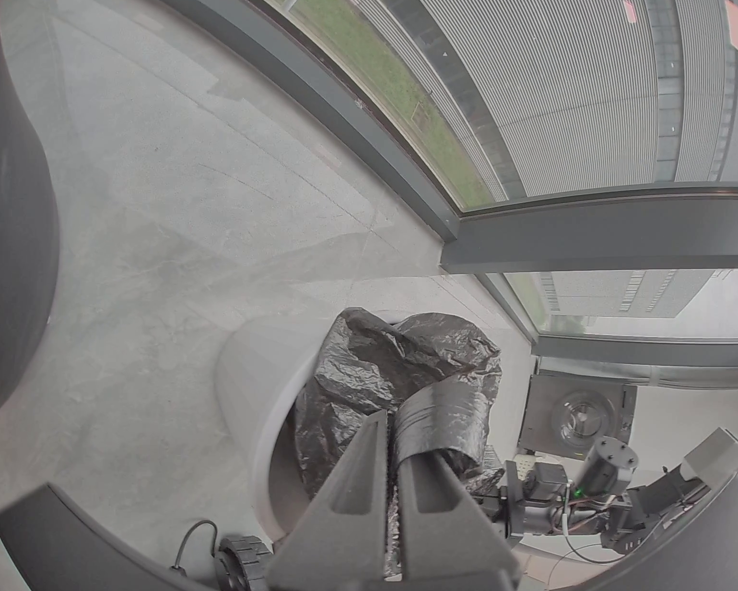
Can you tell how far point column 415, row 231 is from the camera?
A: 33.3 cm B: 54.7 cm
B: 54.7 cm
Compute the depth of point column 414, row 277 in camera coordinates.
A: 38.4 cm B: 80.1 cm C: 26.6 cm D: 55.5 cm
D: 55.5 cm
Need to know how much deeper point column 395, row 254 is than point column 318, row 242.
A: 12.2 cm B: 21.4 cm C: 37.7 cm
A: 12.2 cm
Estimate the distance between the camera and point column 183, row 359.
A: 27.1 cm B: 59.3 cm
A: 27.1 cm
What's the 3D distance point column 415, row 231 to point column 507, row 317?
A: 40.9 cm B: 75.1 cm C: 137.9 cm
B: 75.1 cm
